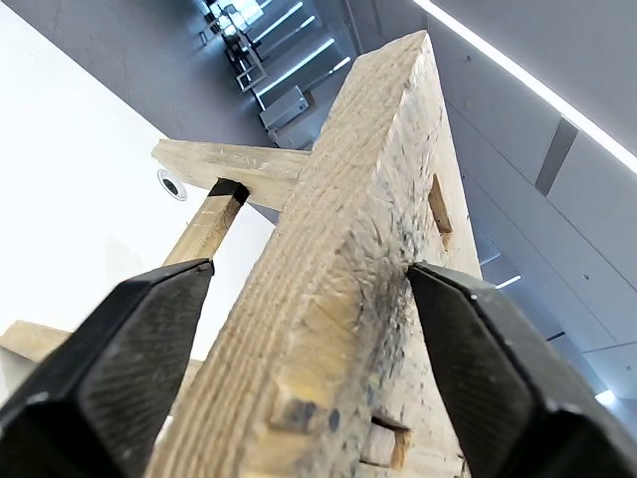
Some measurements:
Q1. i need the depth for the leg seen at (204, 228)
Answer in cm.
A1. About 13.9 centimetres.

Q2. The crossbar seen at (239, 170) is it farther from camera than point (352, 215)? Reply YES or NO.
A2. YES

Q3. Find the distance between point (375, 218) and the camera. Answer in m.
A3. The depth is 0.084 metres.

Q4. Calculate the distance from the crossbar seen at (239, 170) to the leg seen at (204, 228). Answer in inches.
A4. Best guess: 1.2 inches.

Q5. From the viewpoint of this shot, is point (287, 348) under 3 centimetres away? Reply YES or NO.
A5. NO

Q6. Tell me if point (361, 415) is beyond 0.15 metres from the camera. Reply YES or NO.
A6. NO

